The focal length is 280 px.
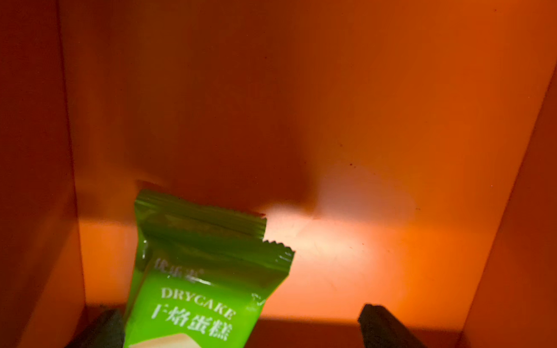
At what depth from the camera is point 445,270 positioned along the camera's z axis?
144mm

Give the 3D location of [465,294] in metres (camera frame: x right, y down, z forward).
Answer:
(0.087, 0.053, 0.150)

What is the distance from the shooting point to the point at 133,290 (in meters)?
0.10

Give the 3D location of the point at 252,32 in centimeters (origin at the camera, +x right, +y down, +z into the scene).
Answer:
(-1.0, -4.8, 10.2)

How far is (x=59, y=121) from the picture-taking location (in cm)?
9.6

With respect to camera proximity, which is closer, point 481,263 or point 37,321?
point 37,321

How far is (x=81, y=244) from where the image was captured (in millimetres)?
119

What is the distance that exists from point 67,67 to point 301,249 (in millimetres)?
117

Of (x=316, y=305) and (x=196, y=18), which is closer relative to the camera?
(x=196, y=18)

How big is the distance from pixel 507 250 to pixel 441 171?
43 millimetres

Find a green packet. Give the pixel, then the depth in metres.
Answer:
[186, 330], 0.103 metres

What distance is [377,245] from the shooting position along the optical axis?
0.14m

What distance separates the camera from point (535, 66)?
0.388ft

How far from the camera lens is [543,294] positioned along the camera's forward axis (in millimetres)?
120

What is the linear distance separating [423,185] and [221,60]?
0.10 meters

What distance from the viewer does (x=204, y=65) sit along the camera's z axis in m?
0.10

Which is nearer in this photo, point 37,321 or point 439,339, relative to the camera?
point 37,321

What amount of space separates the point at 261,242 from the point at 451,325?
11.0 centimetres
